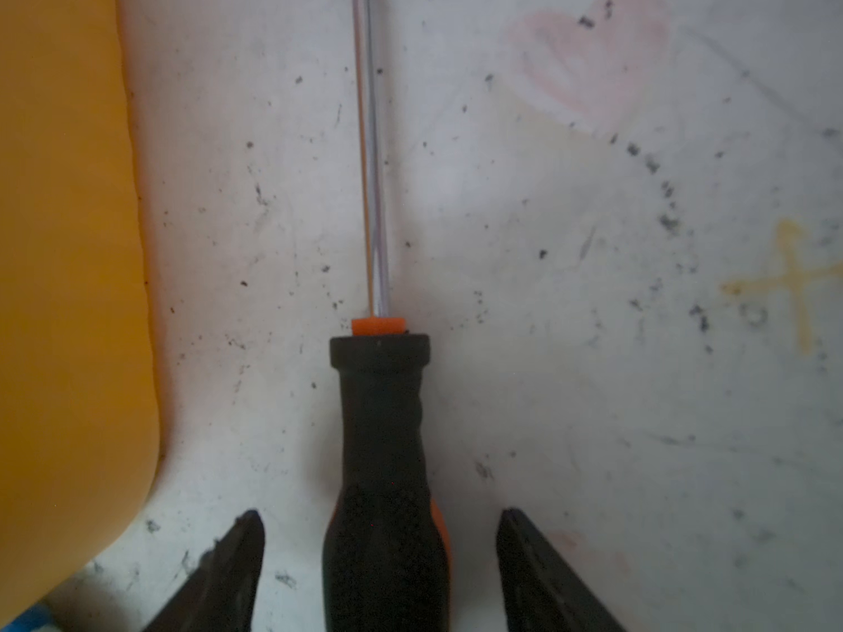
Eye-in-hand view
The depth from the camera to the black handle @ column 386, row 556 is 79 mm.
